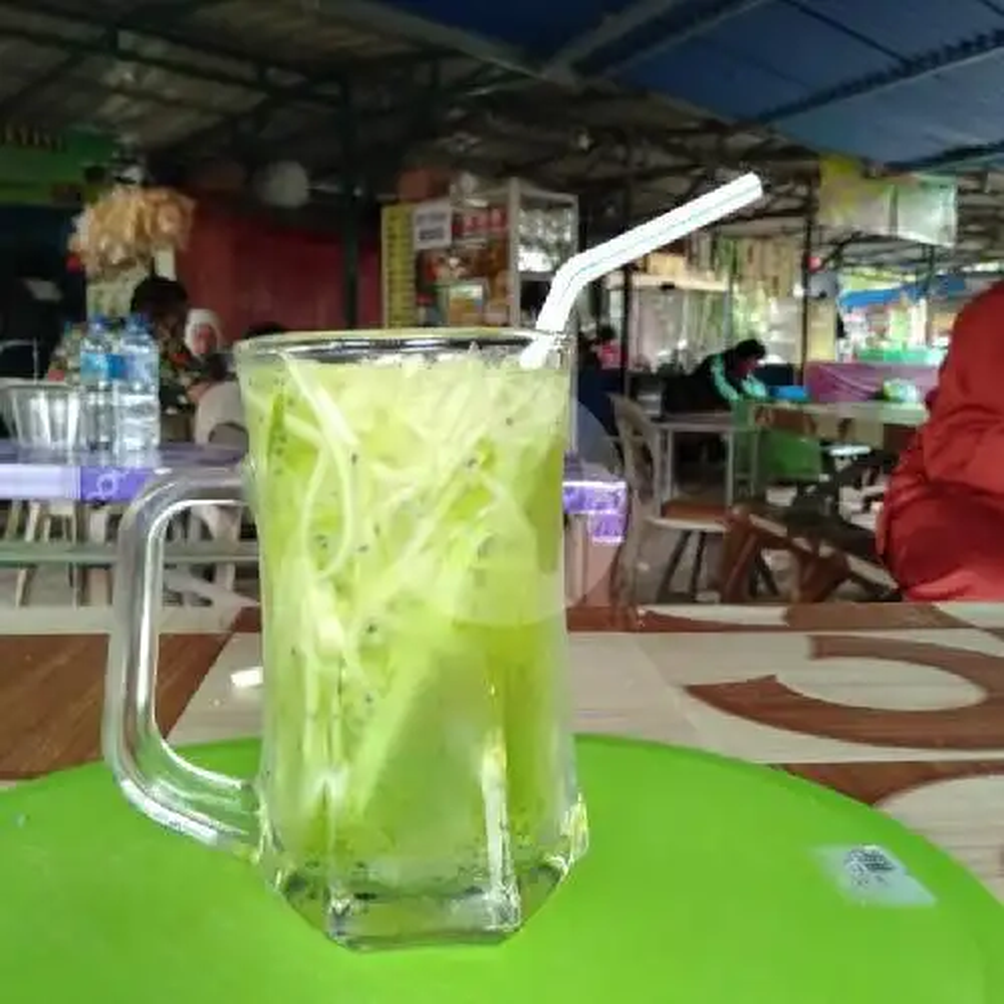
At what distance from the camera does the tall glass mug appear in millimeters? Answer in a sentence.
The depth at the tall glass mug is 475 mm.
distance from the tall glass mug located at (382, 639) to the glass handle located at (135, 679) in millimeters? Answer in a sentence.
The estimated distance from the glass handle located at (135, 679) to the tall glass mug located at (382, 639) is 62 mm.
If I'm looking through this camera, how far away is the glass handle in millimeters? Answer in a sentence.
From where the picture was taken, the glass handle is about 483 mm away.
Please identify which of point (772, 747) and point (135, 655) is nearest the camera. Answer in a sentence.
Point (772, 747) and point (135, 655) differ in depth, and the closer of them is point (135, 655).
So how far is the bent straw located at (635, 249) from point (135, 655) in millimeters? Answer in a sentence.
The 3D distance between the bent straw located at (635, 249) and point (135, 655) comes to 158 mm.
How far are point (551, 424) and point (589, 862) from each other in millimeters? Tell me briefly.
From point (551, 424) to point (589, 862) it is 109 mm.
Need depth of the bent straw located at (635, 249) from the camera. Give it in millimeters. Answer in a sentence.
The z-distance from the camera to the bent straw located at (635, 249) is 494 mm.
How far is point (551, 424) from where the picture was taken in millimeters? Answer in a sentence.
The estimated depth of point (551, 424) from the camera is 486 mm.
